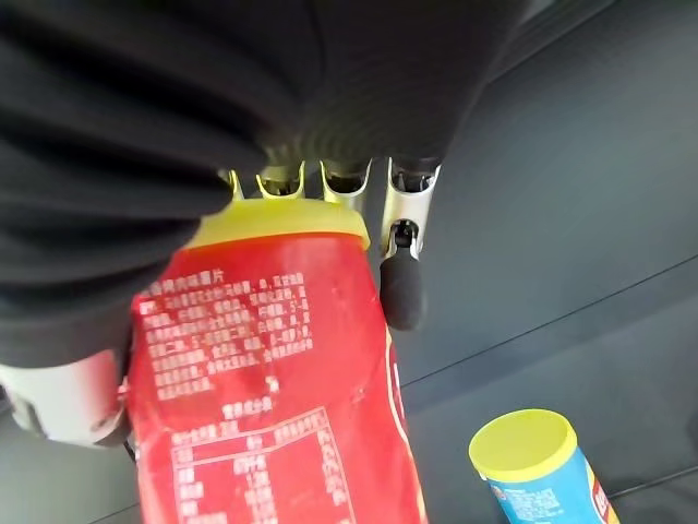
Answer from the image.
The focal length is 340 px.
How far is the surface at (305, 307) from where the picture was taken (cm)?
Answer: 9.3 cm
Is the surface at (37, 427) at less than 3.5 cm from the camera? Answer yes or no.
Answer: no
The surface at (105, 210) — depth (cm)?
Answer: 4.9 cm
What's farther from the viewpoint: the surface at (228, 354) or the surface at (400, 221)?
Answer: the surface at (400, 221)
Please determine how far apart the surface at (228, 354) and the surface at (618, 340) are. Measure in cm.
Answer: 43.6 cm
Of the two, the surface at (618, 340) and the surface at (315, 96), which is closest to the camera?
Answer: the surface at (315, 96)
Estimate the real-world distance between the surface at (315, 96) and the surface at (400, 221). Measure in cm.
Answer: 8.3 cm
